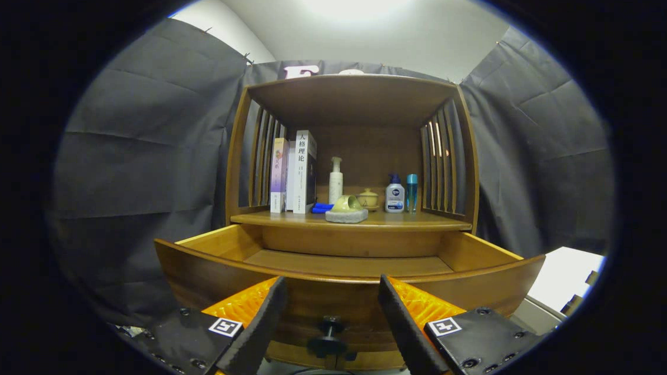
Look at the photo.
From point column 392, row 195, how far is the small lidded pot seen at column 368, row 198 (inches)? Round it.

3 inches.

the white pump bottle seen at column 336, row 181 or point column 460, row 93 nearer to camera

Point column 460, row 93.

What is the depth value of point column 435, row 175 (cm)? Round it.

55 centimetres.

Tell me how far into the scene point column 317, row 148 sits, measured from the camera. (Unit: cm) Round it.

72 centimetres.

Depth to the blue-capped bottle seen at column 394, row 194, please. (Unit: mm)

587 millimetres.

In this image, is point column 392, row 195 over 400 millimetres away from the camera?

Yes.

